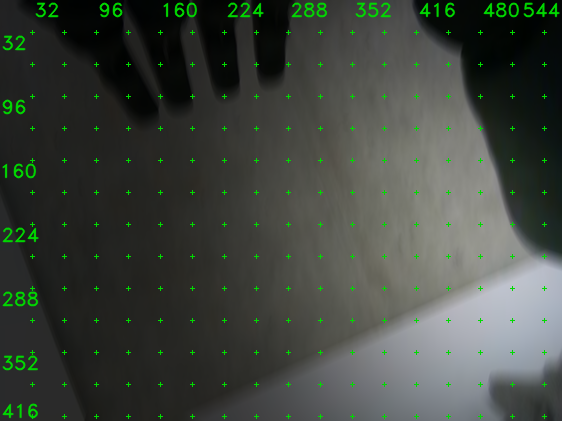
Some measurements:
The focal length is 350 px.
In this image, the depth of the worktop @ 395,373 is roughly 539 mm.
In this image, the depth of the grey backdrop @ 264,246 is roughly 671 mm.
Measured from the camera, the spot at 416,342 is 605 mm away.
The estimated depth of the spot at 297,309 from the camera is 676 mm.
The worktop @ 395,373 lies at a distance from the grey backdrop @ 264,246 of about 312 mm.
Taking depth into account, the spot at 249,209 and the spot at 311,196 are 125 mm apart.
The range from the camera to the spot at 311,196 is 689 mm.
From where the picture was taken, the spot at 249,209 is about 669 mm away.
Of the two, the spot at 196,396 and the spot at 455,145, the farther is the spot at 455,145.
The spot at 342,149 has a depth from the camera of 703 mm.
